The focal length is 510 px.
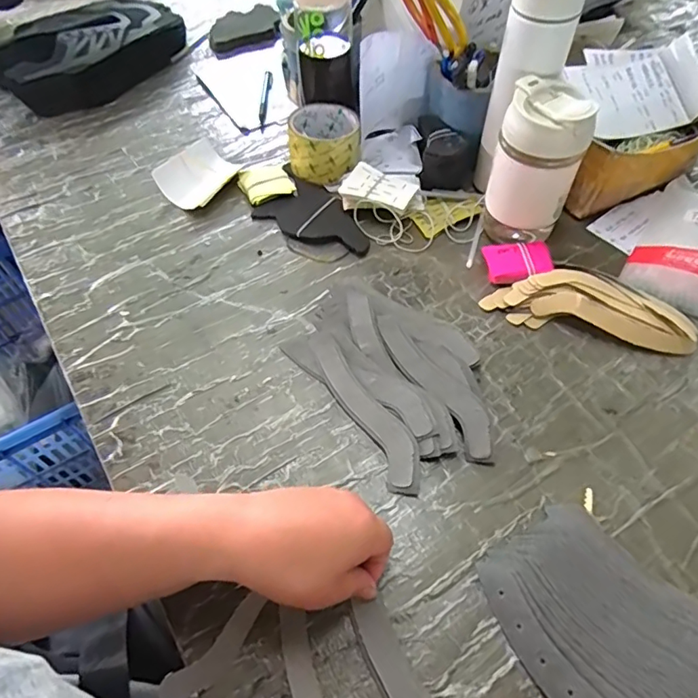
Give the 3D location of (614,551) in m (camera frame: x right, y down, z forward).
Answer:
(0.195, 0.149, 0.378)

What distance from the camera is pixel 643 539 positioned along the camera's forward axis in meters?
0.396

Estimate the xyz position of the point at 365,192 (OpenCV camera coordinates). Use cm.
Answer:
(1.9, -17.9, 58.9)

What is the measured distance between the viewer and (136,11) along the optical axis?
0.784 metres

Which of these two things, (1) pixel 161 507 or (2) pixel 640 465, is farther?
(2) pixel 640 465

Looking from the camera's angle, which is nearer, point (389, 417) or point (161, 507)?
point (161, 507)

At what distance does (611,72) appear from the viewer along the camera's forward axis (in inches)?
23.77

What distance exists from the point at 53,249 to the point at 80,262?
45 millimetres

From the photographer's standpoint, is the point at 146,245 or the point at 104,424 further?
the point at 146,245

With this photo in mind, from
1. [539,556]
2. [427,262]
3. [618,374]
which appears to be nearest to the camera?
[539,556]

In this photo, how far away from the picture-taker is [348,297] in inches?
20.24

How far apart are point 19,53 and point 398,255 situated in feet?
2.086

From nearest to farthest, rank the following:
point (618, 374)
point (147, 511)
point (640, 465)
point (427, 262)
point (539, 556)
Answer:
point (147, 511), point (539, 556), point (640, 465), point (618, 374), point (427, 262)

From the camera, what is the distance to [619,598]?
0.354 m

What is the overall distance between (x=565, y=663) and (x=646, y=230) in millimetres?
458

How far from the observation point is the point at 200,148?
2.136 ft

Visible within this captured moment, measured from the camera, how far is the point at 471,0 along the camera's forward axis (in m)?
0.587

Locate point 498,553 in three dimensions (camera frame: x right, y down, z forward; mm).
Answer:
(112, 153, 385)

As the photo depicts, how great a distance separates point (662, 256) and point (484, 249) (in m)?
0.179

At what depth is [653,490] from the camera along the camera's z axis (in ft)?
1.368

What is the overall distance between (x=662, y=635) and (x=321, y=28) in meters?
0.704

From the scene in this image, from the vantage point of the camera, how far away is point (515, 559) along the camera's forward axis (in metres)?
0.373

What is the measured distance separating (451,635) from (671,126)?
1.972 feet
